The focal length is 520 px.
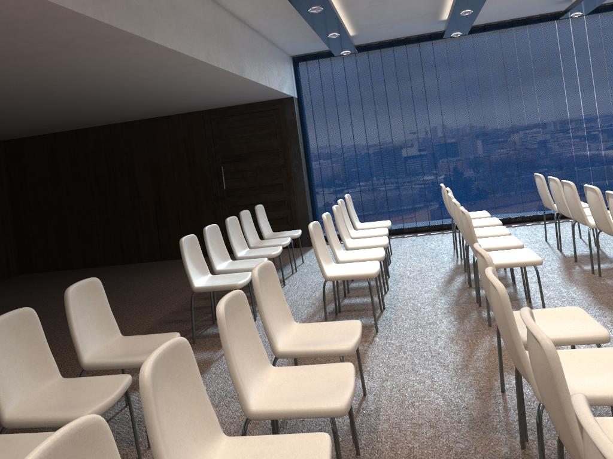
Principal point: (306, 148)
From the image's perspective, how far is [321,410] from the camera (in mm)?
2123

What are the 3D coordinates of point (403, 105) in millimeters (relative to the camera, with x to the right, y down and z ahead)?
(1551, -693, 8416)

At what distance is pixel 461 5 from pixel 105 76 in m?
3.83

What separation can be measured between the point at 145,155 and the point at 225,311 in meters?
7.14

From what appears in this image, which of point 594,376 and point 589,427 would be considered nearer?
point 589,427

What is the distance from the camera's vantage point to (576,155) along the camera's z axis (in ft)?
26.0

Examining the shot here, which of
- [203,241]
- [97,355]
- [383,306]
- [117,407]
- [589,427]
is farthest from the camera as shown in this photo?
[203,241]

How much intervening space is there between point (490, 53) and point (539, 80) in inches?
33.0

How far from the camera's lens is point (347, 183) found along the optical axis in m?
8.60

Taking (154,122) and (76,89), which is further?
(154,122)

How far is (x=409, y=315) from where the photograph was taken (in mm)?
4541

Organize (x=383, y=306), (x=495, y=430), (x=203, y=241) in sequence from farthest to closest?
(x=203, y=241)
(x=383, y=306)
(x=495, y=430)

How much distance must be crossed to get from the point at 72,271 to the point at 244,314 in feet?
25.5

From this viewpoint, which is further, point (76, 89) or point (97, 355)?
point (76, 89)

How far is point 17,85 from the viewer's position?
15.6 feet

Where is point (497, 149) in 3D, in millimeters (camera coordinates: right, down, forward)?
(2981, 17, 8177)

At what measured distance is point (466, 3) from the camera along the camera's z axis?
5.80 m

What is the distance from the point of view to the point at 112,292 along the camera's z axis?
700cm

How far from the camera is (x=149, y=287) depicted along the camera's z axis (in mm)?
7003

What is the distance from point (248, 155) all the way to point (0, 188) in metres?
4.55

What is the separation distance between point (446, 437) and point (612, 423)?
1070 millimetres

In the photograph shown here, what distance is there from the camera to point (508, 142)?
814 cm

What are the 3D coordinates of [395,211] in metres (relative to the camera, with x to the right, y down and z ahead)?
(1.44, 1.01, 8.48)
